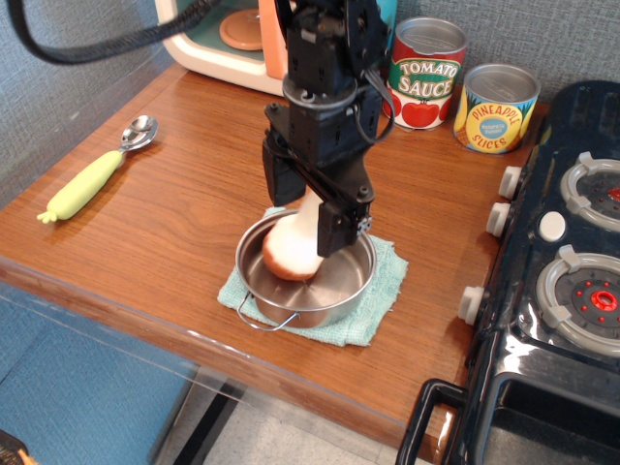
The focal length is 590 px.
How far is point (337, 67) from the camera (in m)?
0.295
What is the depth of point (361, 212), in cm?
33.2
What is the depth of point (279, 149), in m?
0.373
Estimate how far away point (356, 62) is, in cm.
29.3
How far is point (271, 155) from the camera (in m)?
0.373
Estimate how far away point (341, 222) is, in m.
0.342
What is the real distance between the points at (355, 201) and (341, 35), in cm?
9.4
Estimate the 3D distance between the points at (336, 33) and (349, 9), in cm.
1.9
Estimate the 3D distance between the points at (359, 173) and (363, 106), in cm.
3.8
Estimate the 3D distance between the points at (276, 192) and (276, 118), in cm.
5.3
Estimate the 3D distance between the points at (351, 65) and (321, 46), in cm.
1.9
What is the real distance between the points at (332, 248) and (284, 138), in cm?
7.7
